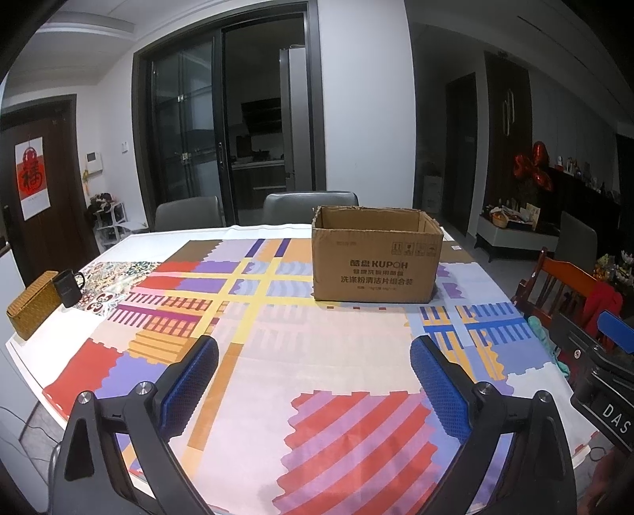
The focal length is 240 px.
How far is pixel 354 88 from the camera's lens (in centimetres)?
119.2

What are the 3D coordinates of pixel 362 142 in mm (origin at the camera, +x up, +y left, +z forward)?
(800, -306, 1366)

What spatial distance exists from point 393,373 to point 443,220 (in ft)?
11.306

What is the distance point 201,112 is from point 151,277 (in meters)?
1.501

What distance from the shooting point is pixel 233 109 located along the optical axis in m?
3.026

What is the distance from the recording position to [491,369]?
0.937 feet

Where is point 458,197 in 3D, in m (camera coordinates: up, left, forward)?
(0.982, -1.960, 2.801)

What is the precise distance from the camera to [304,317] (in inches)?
17.28

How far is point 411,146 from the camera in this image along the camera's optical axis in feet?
4.399

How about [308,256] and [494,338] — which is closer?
[494,338]

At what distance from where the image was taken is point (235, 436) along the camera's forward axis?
23.6 cm

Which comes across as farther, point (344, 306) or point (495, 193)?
point (495, 193)

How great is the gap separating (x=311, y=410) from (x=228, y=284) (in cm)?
36.5

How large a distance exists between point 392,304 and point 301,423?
28.7 centimetres

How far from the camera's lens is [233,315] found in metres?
0.447

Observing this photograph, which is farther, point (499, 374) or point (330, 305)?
point (330, 305)

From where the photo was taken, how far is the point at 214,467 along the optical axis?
0.638 feet

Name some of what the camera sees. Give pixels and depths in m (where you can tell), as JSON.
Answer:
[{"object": "woven basket", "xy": [34, 307]}, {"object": "dark mug", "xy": [67, 287]}, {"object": "open brown cardboard box", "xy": [377, 269], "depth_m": 0.422}]
